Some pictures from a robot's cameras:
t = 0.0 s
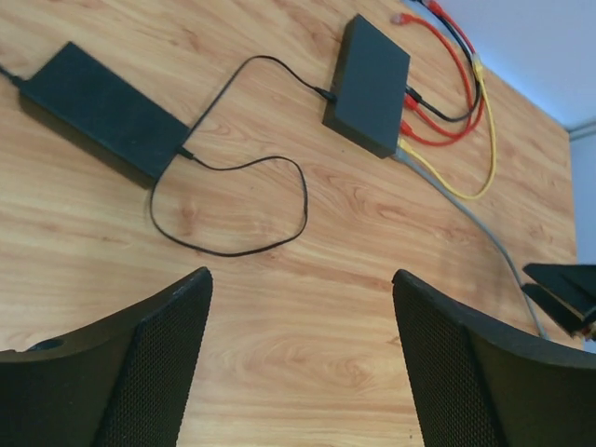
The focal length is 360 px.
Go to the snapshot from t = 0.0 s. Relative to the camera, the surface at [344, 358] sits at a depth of 39.3 cm.
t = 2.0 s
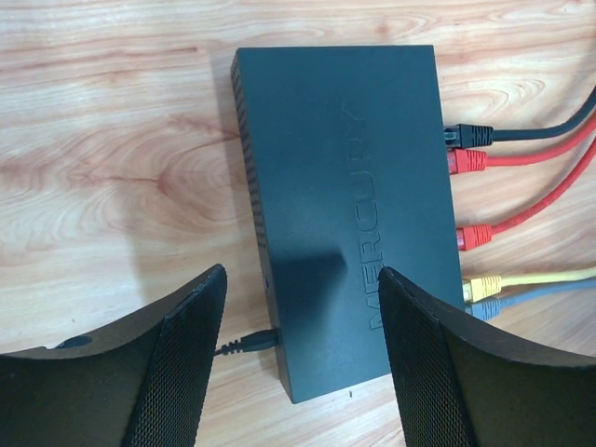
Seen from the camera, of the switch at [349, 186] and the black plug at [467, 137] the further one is the black plug.
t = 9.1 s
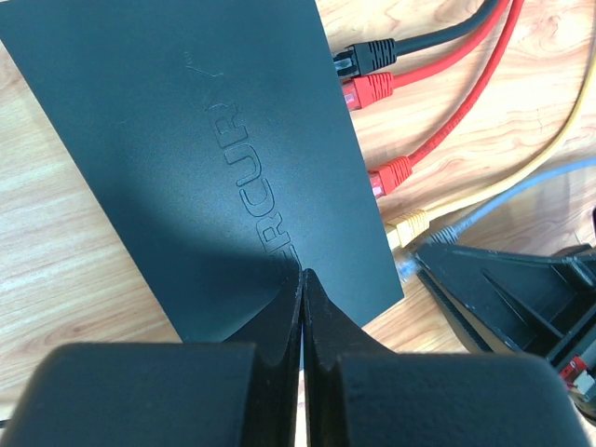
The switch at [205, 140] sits 12.4 cm from the camera.
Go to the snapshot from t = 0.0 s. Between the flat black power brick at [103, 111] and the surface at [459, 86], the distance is 54.0 cm.
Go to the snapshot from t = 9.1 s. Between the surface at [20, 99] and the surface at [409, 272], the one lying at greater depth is the surface at [409, 272].
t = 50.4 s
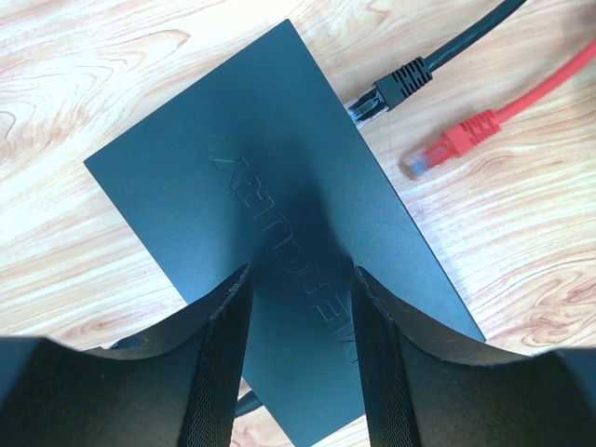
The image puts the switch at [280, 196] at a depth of 14.8 cm.
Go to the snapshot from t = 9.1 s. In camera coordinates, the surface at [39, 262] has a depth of 13.0 cm.
